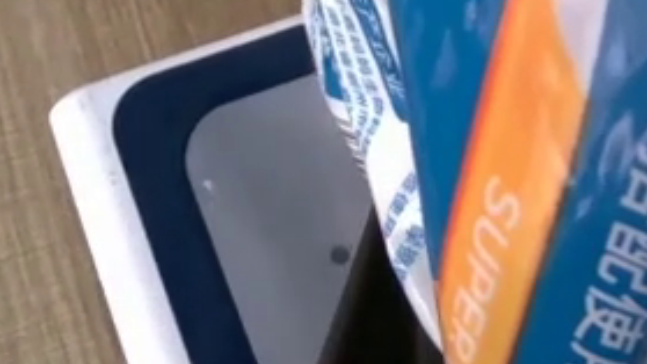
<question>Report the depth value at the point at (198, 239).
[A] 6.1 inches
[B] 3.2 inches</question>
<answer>A</answer>
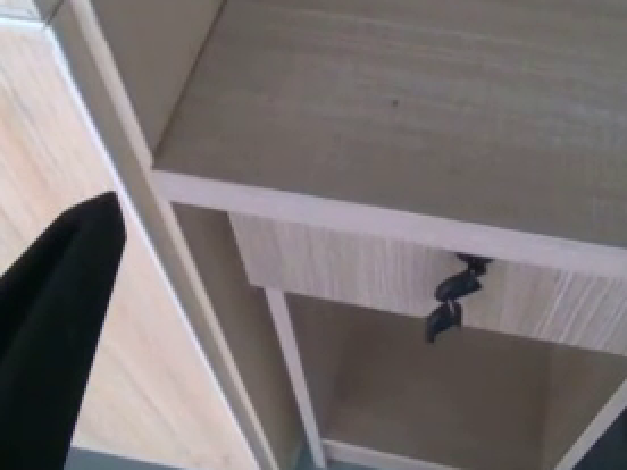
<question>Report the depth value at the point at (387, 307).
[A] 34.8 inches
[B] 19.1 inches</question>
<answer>B</answer>
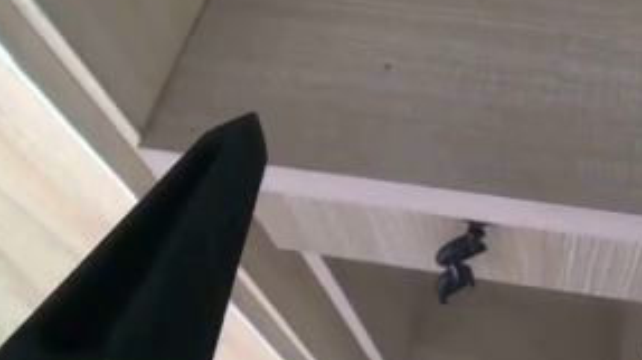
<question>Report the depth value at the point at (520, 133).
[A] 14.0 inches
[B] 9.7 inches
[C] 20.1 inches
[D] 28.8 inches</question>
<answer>A</answer>
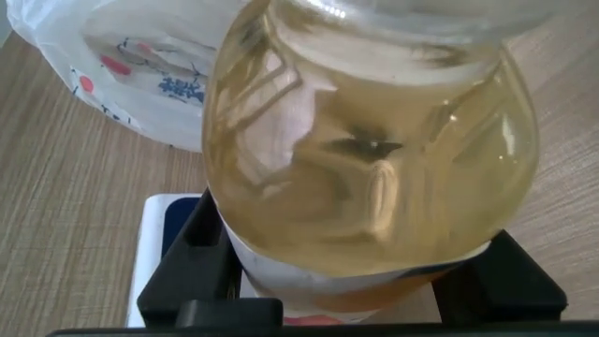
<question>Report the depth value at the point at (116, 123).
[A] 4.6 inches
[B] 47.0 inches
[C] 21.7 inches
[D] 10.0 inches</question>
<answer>D</answer>
